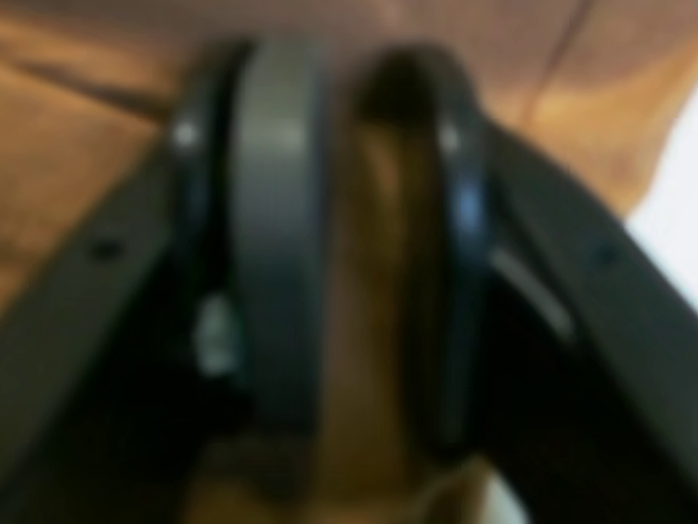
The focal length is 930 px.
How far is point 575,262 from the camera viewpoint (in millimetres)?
83

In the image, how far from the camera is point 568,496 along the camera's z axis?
0.082 metres

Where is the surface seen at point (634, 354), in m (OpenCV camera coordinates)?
(0.022, 0.007, 0.073)

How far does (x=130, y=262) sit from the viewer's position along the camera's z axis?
0.277 feet

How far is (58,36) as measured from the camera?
115 millimetres

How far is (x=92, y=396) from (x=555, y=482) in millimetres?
41

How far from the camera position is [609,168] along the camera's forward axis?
0.122 m

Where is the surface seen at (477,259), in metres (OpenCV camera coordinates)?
(0.013, 0.000, 0.090)

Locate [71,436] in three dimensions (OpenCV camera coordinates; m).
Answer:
(-0.020, 0.013, 0.069)

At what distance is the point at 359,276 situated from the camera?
11.0 cm

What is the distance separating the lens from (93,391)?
2.87 inches

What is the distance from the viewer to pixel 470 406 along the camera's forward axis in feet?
0.325

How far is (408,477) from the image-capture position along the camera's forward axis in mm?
109

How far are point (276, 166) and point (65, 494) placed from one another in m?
0.035
